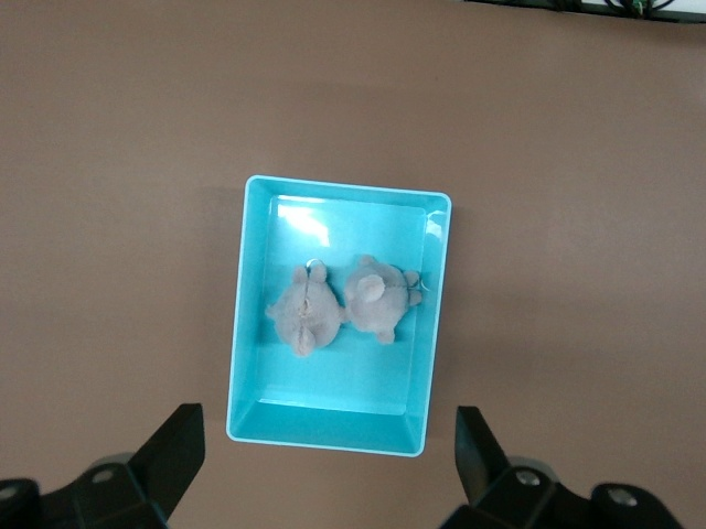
Which way must you shift to be aligned with the plush toys at 375,300: left or right? Return JSON.

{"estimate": "right"}

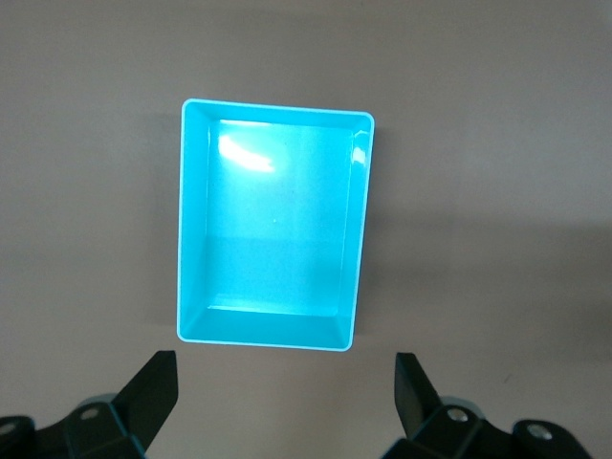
Which way must you shift to be aligned with the blue container at 273,230: left or right? Return JSON.

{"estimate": "left"}

